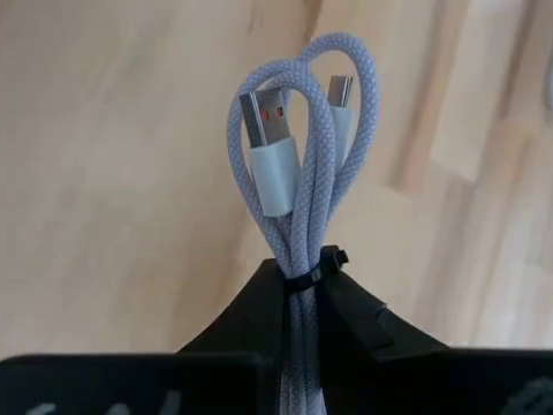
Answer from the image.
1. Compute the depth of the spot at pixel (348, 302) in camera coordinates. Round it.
8 centimeters
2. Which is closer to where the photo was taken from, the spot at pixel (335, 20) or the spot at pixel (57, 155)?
the spot at pixel (57, 155)
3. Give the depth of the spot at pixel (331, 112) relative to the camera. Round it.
9 centimeters
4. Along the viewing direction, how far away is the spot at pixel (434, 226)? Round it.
23 centimeters
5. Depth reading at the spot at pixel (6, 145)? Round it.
14 centimeters
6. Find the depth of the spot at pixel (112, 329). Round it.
16 centimeters
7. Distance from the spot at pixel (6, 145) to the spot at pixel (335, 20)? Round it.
17 centimeters
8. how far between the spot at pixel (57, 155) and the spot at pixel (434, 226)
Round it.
20 centimeters
